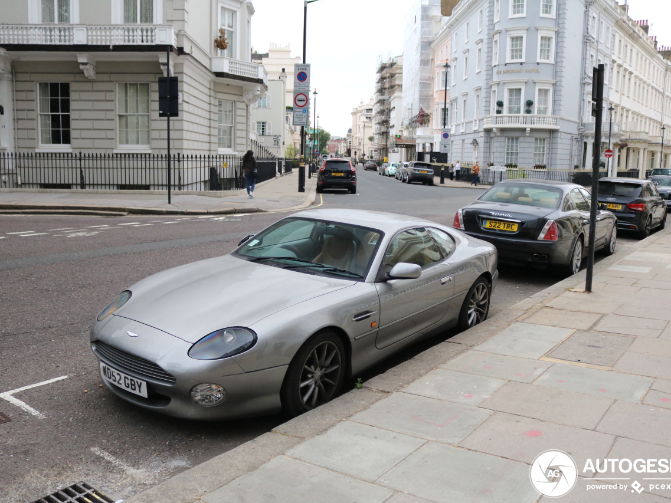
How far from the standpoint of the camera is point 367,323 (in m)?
4.57

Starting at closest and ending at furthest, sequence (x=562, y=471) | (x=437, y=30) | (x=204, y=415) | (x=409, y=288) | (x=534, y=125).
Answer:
(x=562, y=471)
(x=204, y=415)
(x=409, y=288)
(x=534, y=125)
(x=437, y=30)

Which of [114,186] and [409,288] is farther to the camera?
[114,186]

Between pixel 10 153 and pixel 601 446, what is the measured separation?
23268 mm

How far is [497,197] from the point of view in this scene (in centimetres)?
1021

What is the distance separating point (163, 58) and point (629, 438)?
68.8 feet

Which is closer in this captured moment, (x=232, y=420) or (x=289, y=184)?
(x=232, y=420)

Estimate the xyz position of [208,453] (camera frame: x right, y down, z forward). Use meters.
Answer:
(-0.78, 1.24, 3.71)

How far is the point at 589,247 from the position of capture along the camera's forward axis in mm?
7838

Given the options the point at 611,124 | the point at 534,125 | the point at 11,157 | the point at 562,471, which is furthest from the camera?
the point at 611,124

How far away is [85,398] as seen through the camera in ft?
14.3

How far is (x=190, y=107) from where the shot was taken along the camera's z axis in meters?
23.4

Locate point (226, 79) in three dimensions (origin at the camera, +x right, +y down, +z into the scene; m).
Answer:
(-4.90, -7.78, 27.30)

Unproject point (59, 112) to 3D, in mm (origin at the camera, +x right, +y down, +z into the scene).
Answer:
(-10402, -5233, 22818)

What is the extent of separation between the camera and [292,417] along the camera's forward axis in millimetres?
4086

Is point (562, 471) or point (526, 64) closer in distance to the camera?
point (562, 471)

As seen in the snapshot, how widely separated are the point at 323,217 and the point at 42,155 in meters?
20.4

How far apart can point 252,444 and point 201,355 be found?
2.03 ft

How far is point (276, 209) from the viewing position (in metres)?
19.0

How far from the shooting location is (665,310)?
6.92 metres

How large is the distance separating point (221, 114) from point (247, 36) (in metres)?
3.93

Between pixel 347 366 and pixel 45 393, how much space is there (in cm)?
220

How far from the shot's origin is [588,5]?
47.0 metres
